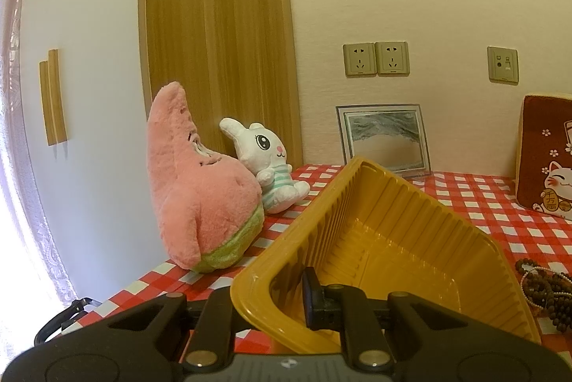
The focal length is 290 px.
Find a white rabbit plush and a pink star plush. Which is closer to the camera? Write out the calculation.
White rabbit plush: at (269, 161), depth ≈ 50.1 cm
Pink star plush: at (198, 188), depth ≈ 32.4 cm
Compare the depths: 32.4 < 50.1
Answer: pink star plush
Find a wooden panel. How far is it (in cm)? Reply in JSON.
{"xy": [217, 50], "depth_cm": 47.2}
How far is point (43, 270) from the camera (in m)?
0.82
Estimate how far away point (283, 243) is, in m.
0.15
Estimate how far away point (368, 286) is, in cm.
24.1
